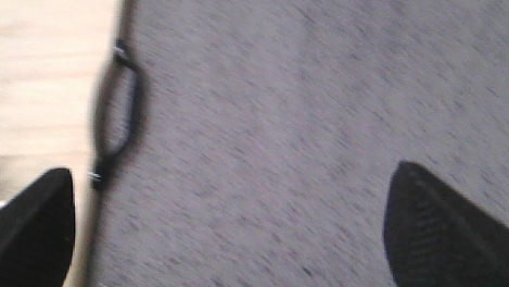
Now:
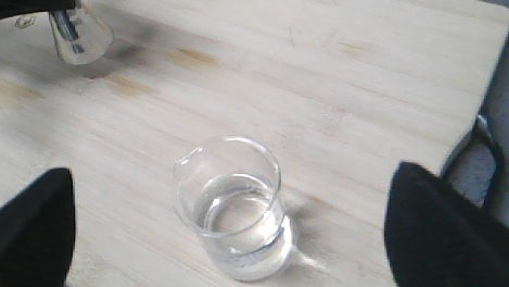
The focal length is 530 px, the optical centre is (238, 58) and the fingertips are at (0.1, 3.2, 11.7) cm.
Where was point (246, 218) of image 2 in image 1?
out of view
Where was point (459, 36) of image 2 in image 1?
out of view
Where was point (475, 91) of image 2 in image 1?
[108, 29]
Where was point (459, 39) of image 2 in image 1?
out of view
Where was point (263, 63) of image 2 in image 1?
out of view
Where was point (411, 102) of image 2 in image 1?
[63, 54]
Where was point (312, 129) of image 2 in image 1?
out of view
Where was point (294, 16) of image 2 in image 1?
out of view
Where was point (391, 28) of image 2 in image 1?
[34, 4]
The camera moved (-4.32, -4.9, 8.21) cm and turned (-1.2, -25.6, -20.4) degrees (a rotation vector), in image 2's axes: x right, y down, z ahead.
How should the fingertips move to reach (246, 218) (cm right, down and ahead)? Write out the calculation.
Same point in image 1: out of view, so can't triangulate
Depth by eye ≈ 28.1 cm
Right of the camera = (x − centre x) × depth / focal length = (246 − 238) × 28.1 / 530 = 0.4 cm
Down from the camera = (y − centre y) × depth / focal length = (218 − 58) × 28.1 / 530 = 8.5 cm
Offset = (right, down, depth) − fingertips = (0.4, 8.5, 28.1) − (0.1, 3.2, 11.7) = (0.3, 5.3, 16.4) cm
Between the fingers? no
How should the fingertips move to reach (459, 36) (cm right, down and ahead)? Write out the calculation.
Same point in image 1: out of view, so can't triangulate
Depth by eye ≈ 33.5 cm
Right of the camera = (x − centre x) × depth / focal length = (459 − 238) × 33.5 / 530 = 14.0 cm
Down from the camera = (y − centre y) × depth / focal length = (36 − 58) × 33.5 / 530 = -1.4 cm
Offset = (right, down, depth) − fingertips = (14.0, -1.4, 33.5) − (0.1, 3.2, 11.7) = (13.9, -4.6, 21.8) cm
Between the fingers? no
